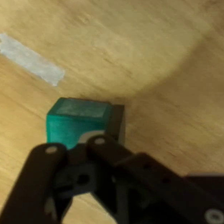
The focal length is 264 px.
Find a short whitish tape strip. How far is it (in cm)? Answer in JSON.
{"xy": [30, 59], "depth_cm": 15.6}
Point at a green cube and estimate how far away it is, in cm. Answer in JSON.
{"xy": [71, 125], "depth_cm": 14.3}
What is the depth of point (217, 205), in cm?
7.1
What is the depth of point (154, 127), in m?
0.173
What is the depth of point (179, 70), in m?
0.159
